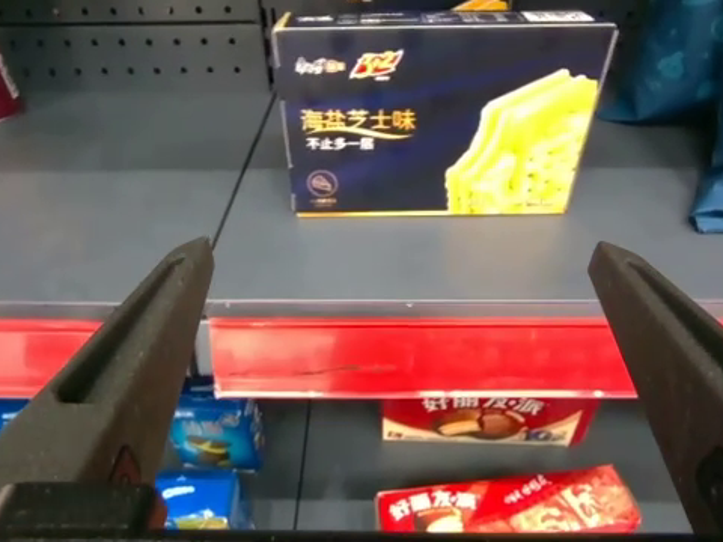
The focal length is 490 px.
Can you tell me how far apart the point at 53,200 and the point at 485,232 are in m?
0.279

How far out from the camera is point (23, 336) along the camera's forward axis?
0.252 meters

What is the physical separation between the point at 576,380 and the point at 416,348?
0.275ft

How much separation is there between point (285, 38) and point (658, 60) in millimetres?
300

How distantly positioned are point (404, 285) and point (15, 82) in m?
0.449

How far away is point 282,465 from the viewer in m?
0.630

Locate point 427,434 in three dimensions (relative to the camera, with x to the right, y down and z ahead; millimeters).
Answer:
(86, 214, 647)

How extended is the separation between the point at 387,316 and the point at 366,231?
7.0 centimetres

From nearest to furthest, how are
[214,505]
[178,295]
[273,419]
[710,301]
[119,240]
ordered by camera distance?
[178,295] < [710,301] < [119,240] < [214,505] < [273,419]

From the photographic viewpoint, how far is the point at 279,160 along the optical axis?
367mm

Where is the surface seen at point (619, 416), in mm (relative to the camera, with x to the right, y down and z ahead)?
(355, 199, 670)

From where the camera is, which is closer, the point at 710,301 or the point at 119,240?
the point at 710,301

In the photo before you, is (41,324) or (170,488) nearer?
(41,324)

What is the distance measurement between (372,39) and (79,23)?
335 millimetres

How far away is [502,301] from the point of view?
0.248 m

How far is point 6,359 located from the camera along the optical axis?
10.08 inches

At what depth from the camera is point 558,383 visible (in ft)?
0.824

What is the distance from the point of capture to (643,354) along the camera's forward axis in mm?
99

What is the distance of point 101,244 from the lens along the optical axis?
0.289 meters

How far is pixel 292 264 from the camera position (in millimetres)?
274

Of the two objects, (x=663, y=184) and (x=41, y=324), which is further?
(x=663, y=184)

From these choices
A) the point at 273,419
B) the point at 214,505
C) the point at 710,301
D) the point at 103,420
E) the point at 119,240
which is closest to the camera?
the point at 103,420

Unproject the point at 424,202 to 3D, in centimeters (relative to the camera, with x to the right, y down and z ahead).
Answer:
(3.9, -4.3, 30.8)
